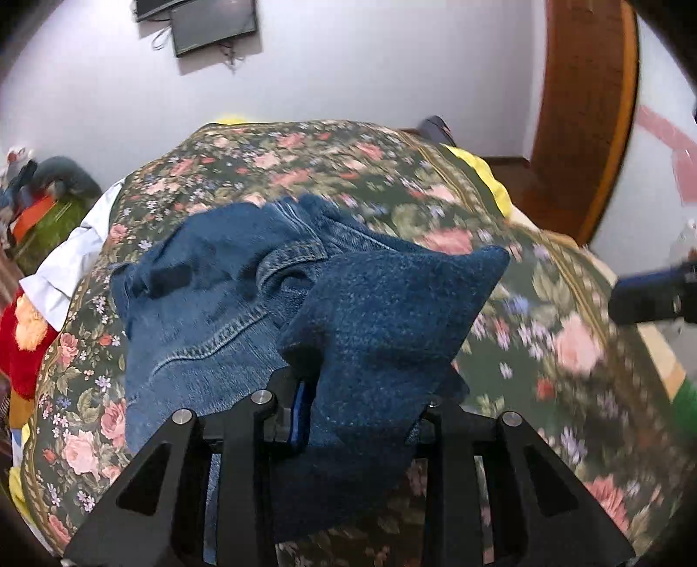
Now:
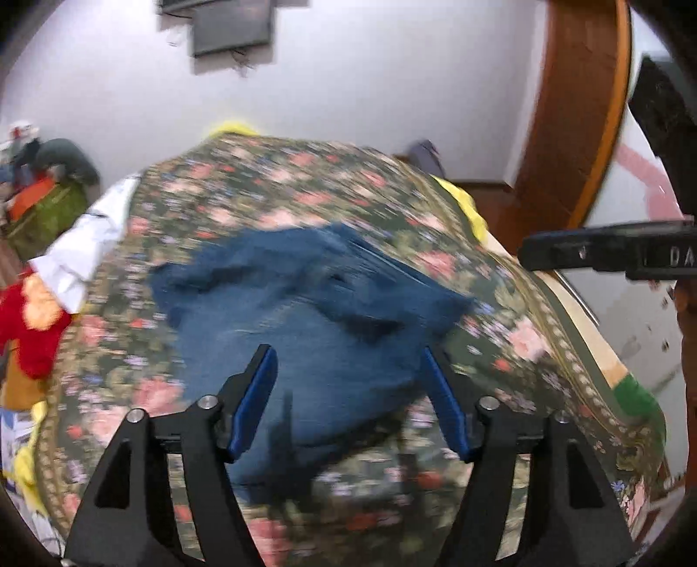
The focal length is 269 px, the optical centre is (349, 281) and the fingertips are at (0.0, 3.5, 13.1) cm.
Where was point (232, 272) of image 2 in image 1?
[176, 273]
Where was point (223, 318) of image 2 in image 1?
[169, 332]
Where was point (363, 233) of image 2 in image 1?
[348, 211]
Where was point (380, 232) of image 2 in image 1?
[372, 208]
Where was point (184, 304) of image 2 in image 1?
[136, 318]
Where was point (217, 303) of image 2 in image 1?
[164, 313]
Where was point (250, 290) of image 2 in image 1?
[195, 295]
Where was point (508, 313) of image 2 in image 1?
[551, 309]
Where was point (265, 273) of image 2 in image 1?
[210, 272]
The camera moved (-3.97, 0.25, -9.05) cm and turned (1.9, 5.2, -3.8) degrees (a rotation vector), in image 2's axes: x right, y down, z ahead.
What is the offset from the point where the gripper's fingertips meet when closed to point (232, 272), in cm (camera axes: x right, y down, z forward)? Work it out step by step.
Same point in image 1: (176, 273)
Lens distortion: too large to triangulate
Depth ≈ 25.5 cm
Right of the camera ≈ -11.9 cm
Down from the camera ≈ -0.8 cm
From the fingertips = (right, down, depth) − fingertips = (-11.9, -0.8, 25.5) − (0.0, 3.5, 13.1) = (-11.9, -4.3, 12.4) cm
Between the fingers? no
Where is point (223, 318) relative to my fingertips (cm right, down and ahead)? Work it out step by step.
Same point in image 1: (169, 332)
Lens distortion: too large to triangulate
Depth ≈ 24.2 cm
Right of the camera ≈ -12.4 cm
Down from the camera ≈ 3.7 cm
From the fingertips = (right, down, depth) − fingertips = (-12.4, 3.7, 24.2) − (0.0, 3.5, 13.1) = (-12.4, 0.2, 11.1) cm
Between the fingers? no
